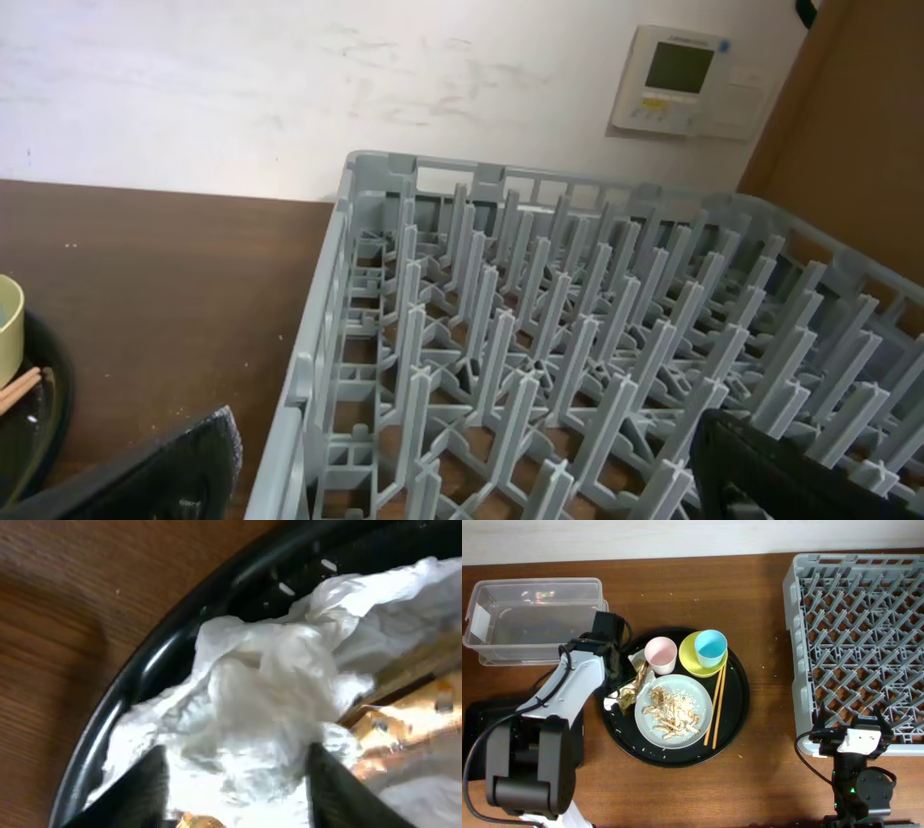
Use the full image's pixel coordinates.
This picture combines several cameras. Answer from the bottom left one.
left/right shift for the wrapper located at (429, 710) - Right by 5.8 cm.
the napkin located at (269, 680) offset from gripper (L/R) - Right by 0.9 cm.
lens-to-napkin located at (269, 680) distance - 8.7 cm.
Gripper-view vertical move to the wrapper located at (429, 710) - Up.
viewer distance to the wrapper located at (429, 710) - 9.9 cm.
